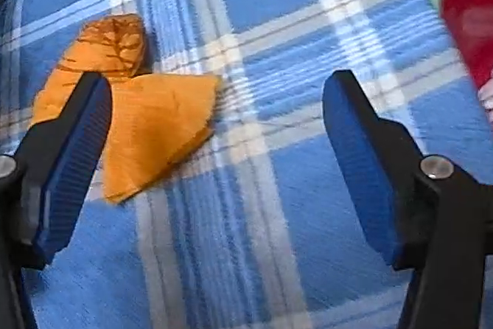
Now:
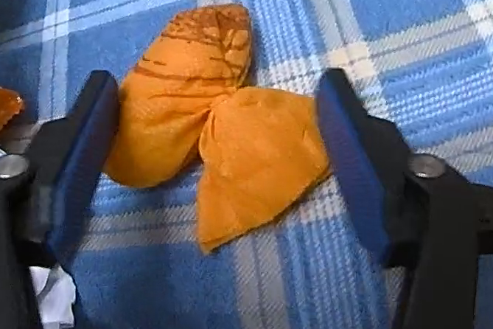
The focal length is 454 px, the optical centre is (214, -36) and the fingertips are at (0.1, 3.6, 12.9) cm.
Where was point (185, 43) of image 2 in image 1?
[88, 45]
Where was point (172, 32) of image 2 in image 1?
[81, 37]
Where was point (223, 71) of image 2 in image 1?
[117, 65]
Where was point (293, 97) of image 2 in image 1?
[173, 81]
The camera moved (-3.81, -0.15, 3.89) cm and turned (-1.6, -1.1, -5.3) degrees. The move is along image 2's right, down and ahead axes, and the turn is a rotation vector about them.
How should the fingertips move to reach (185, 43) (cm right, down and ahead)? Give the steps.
Match in image 1: (88, 45)
Lens distortion: too large to triangulate
Estimated depth ~ 12.4 cm
Right of the camera = (x - centre x) * depth / focal length = (185 - 214) * 12.4 / 454 = -0.8 cm
Down from the camera = (y - centre y) * depth / focal length = (43 - (-36)) * 12.4 / 454 = 2.2 cm
Offset = (right, down, depth) - fingertips = (-0.8, 2.2, 12.4) - (0.1, 3.6, 12.9) = (-0.9, -1.4, -0.5) cm
If I closed now, would that point be between the fingertips? maybe
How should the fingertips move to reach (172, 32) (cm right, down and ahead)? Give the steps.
Match in image 1: (81, 37)
Lens distortion: too large to triangulate
Estimated depth ~ 12.8 cm
Right of the camera = (x - centre x) * depth / focal length = (172 - 214) * 12.8 / 454 = -1.2 cm
Down from the camera = (y - centre y) * depth / focal length = (32 - (-36)) * 12.8 / 454 = 1.9 cm
Offset = (right, down, depth) - fingertips = (-1.2, 1.9, 12.8) - (0.1, 3.6, 12.9) = (-1.3, -1.7, -0.1) cm
If I closed now, would that point be between the fingertips? maybe
